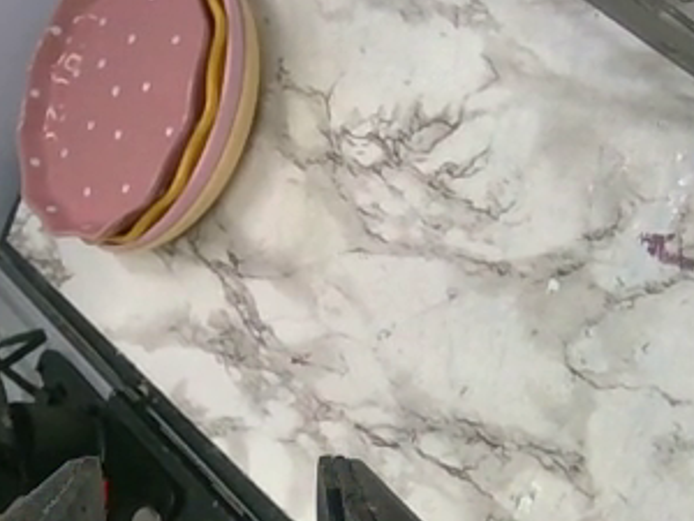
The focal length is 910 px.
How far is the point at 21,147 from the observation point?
2.058 feet

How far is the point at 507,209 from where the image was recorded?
43.8 centimetres

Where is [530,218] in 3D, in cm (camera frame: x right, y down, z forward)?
(8.3, -1.8, 42.8)

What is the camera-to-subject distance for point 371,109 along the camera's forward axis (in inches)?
20.02

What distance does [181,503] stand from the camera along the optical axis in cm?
54.4

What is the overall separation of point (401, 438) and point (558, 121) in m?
0.166

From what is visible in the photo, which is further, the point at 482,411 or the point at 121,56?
the point at 121,56

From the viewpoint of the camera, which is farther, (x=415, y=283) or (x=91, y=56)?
(x=91, y=56)

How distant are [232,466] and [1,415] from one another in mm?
144

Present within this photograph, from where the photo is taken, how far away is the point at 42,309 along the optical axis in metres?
0.695

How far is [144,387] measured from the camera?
592mm

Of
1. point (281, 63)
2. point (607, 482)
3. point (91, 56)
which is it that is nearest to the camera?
point (607, 482)

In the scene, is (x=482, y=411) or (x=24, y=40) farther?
(x=24, y=40)

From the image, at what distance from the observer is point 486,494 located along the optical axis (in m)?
0.412

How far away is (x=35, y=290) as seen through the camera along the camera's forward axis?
711mm

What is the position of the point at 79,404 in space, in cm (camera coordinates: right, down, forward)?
(-18.8, 10.0, 61.7)

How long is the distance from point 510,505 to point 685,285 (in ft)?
0.390

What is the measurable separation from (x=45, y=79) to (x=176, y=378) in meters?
0.240

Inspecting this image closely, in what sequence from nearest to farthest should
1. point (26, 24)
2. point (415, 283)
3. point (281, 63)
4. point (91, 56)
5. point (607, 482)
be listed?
point (607, 482)
point (415, 283)
point (281, 63)
point (91, 56)
point (26, 24)

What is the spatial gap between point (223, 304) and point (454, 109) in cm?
18.5

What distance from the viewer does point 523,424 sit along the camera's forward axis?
0.408 meters

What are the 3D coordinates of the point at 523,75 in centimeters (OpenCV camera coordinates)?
(8.2, -8.6, 44.8)

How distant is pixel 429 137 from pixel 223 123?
124 mm
